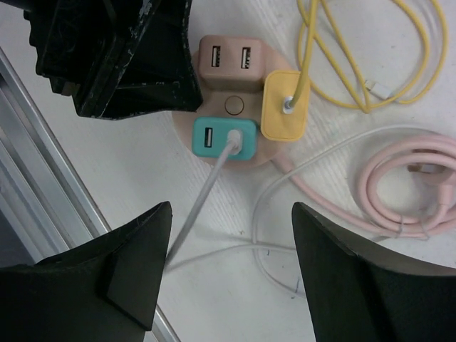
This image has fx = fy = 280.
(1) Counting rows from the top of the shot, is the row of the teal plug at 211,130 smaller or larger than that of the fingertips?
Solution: smaller
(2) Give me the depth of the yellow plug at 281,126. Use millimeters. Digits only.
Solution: 174
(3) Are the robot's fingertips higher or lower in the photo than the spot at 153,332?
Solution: higher
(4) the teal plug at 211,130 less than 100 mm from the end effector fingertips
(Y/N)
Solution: Y
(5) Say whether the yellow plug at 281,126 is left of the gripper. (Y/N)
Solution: N
